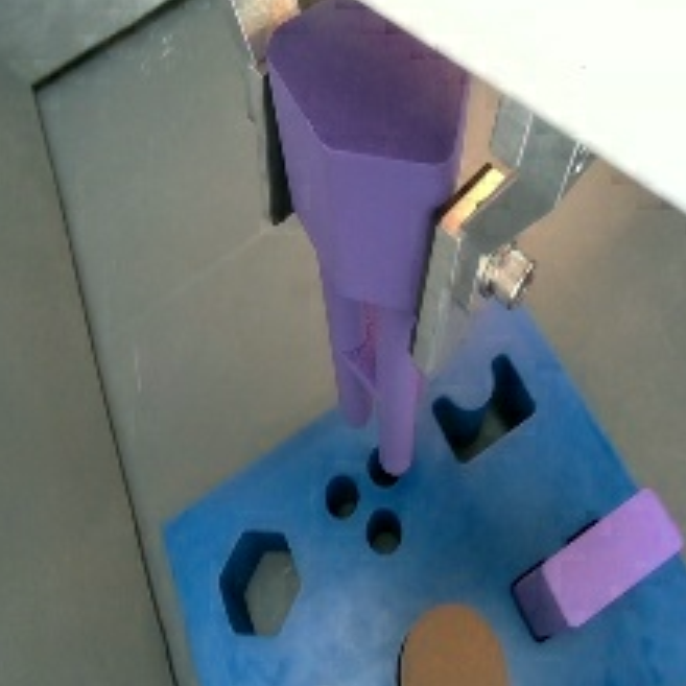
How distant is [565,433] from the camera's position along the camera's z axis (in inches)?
10.40

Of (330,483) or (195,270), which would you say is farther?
(195,270)

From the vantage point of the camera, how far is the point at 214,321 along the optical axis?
370mm

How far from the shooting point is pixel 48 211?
40.5 centimetres

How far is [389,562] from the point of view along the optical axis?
0.25 m

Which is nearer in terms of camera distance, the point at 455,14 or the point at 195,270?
the point at 455,14

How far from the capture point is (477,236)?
120mm

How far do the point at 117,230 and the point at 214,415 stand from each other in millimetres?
165

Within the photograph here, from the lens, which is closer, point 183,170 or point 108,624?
point 108,624

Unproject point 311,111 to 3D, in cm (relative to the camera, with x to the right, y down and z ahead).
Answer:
(-0.8, -4.6, 13.0)

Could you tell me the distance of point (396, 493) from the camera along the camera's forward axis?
262 millimetres

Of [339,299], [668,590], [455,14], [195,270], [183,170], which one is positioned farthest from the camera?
[183,170]

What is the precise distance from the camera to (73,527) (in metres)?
0.29

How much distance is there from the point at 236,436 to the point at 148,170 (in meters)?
0.21

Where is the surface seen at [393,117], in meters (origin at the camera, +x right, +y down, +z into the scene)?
(0.013, -0.044, 0.128)

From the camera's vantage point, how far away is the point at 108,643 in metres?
0.27

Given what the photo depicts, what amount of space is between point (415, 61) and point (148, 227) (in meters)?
0.33

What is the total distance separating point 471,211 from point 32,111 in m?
0.49

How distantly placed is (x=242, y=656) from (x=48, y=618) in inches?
4.32

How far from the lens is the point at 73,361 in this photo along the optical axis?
346 mm

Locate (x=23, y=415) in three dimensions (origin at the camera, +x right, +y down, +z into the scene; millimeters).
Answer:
(-204, 34, 302)

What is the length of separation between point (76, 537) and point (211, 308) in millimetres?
152

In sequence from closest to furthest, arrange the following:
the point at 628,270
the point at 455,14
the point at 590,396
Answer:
the point at 455,14 < the point at 590,396 < the point at 628,270
